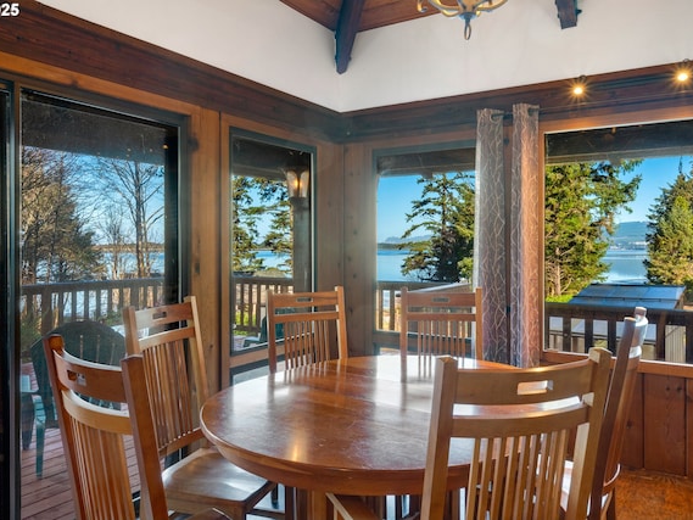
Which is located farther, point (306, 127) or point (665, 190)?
point (306, 127)

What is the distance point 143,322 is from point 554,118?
2.86m

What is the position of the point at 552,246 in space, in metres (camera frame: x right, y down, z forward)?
(1.44, -0.09, 3.49)

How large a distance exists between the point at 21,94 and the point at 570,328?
3.48 metres

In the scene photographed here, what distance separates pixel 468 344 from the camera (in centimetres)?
364

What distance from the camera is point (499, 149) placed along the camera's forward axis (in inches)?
135

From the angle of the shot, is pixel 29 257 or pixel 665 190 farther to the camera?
pixel 665 190

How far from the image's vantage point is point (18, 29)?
2.17m

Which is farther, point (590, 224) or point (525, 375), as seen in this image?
point (590, 224)

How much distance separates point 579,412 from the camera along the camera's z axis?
115 centimetres

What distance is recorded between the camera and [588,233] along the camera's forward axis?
3.41m

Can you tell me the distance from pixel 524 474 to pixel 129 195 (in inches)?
92.9

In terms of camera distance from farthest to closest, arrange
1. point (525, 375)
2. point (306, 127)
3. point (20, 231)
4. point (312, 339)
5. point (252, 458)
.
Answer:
point (306, 127) > point (312, 339) > point (20, 231) > point (252, 458) > point (525, 375)

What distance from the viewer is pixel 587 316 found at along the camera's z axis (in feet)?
11.4

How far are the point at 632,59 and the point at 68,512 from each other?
13.1ft

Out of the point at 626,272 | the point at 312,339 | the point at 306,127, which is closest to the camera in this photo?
the point at 312,339

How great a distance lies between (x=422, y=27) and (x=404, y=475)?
344cm

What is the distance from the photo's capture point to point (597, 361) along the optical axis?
1.15 m

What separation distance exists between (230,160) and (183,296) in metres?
0.95

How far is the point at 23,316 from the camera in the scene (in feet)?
7.32

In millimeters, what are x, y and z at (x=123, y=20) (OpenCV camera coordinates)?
(-1116, -1201, 2529)

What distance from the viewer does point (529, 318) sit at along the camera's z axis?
330cm

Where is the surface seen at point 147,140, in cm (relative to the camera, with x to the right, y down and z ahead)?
(-111, -67, 282)
